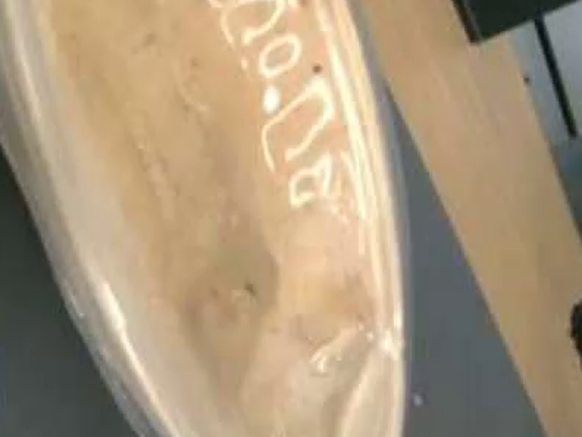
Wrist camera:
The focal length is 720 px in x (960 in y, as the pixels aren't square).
Tell me the distance from the viewpoint to the point at (x=475, y=221). Measure in cm.
Answer: Roughly 55 centimetres
Distance from the point at (x=290, y=206) to the point at (x=475, y=221), in cm?
Answer: Roughly 33 centimetres
Can you tell how far the point at (x=22, y=274) is from the camera, in cm?
Answer: Roughly 20 centimetres
